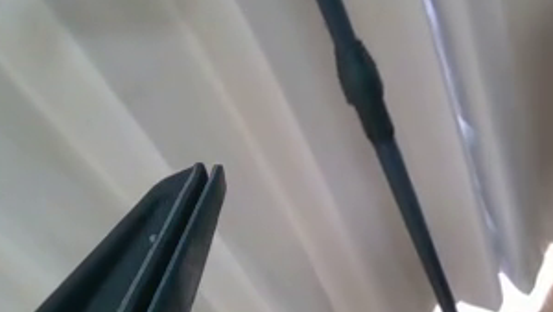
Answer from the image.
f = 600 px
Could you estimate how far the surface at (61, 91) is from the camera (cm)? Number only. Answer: 72.3
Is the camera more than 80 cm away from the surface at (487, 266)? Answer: Yes
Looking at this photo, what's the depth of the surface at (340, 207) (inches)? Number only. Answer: 34.8
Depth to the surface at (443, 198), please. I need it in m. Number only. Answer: 0.916
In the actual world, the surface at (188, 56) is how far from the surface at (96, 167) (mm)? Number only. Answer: 187
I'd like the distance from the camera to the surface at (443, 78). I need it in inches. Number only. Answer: 30.9
